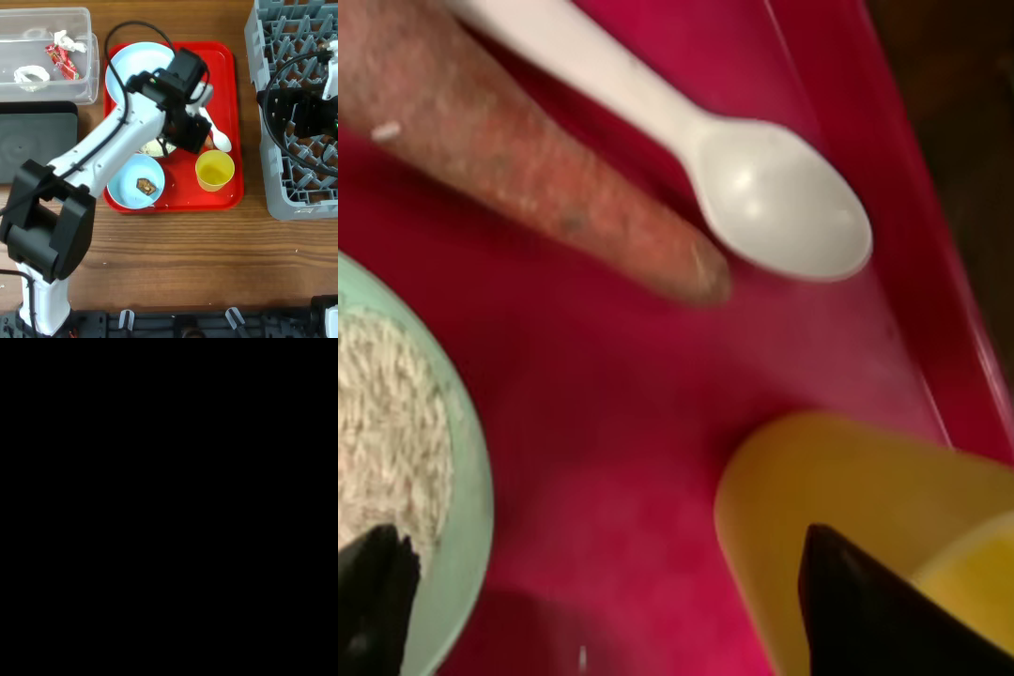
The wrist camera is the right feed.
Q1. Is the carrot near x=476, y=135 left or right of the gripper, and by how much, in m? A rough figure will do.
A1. Left by 0.03 m

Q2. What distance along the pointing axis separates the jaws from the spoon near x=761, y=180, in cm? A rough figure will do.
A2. 9 cm

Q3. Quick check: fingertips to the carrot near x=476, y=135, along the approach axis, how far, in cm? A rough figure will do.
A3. 6 cm

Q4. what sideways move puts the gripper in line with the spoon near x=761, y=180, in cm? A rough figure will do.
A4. Right by 4 cm

